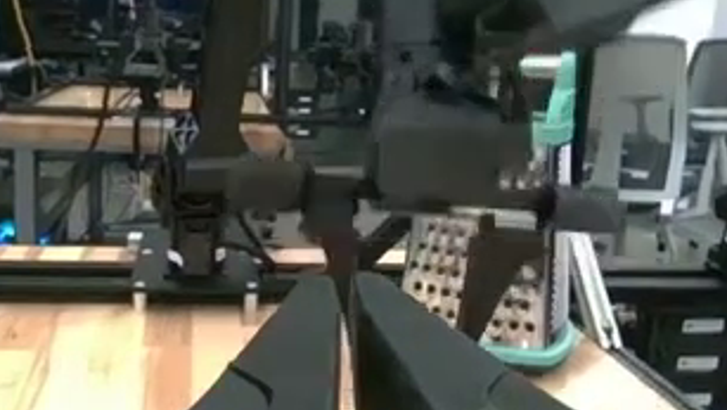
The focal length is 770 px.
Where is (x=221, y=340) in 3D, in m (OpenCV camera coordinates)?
(-0.127, 0.119, 0.675)

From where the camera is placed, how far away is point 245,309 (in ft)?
2.43

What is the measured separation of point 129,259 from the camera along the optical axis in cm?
82.3

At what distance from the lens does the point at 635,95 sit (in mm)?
3237

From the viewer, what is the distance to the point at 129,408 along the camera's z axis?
21.29 inches

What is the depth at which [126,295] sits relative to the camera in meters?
0.74

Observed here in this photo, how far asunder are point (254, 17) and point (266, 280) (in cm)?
27.1

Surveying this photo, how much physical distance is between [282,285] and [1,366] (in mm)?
283

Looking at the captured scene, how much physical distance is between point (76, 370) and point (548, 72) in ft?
1.44

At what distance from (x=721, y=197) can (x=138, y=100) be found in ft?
5.43

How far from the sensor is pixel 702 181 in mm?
3405

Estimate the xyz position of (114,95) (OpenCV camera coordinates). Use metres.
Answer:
(-0.764, -0.334, 2.272)

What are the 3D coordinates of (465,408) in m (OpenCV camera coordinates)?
(0.009, 0.018, 0.069)

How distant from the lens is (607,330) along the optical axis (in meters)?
0.73

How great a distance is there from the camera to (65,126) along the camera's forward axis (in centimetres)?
192.2

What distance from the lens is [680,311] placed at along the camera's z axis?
0.86 m
